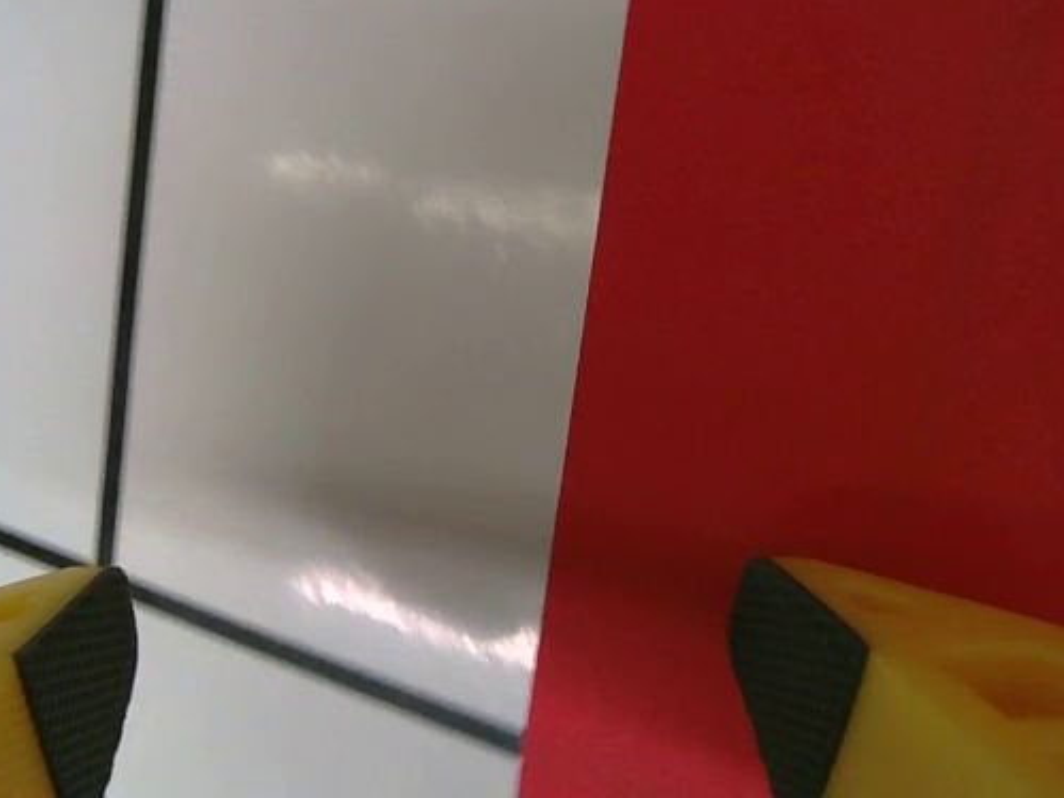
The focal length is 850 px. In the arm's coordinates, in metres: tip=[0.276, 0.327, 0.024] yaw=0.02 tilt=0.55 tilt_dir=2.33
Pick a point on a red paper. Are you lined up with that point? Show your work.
Red paper: pixel (845, 246)
Going straight down, the gripper lands at: (476, 561)
Offset right in the picture ≈ 0.041 m
Offset up in the picture ≈ 0.039 m
Picture right, in the arm's axes = (cos(yaw), sin(yaw)) = (cos(0.02), sin(0.02)) = (1.000, 0.020)
Picture up, in the arm's axes = (-sin(yaw), cos(yaw)) = (-0.020, 1.000)
Move = offset right * picture right + offset up * picture up = 0.041 * (1.000, 0.020) + 0.039 * (-0.020, 1.000) = (0.040, 0.040) m
New position = tip + move = (0.276, 0.327) + (0.040, 0.040) = (0.316, 0.367) m
Length of the move = sqrt(0.040^2 + 0.040^2) = 0.057 m
Lined up (within 0.02 m)? 0.057 >= 0.02, so no
